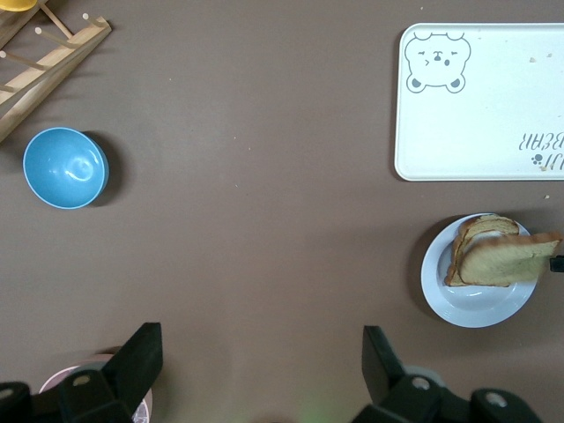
Query: Estimate how far from the lens the surface at (507, 399) is.
Result: 9.4 centimetres.
Query: how far apart the surface at (507, 399) and the surface at (501, 68)
Result: approx 67.3 centimetres
Query: distance the surface at (255, 96) and the surface at (323, 168)
Result: Roughly 17.6 centimetres in a straight line.
Query: Compute the depth of the surface at (323, 168) in camera coordinates.
Result: I'd estimate 62.3 centimetres.
Query: Depth estimate for the surface at (47, 173), please.
Result: It's about 58.3 centimetres away.
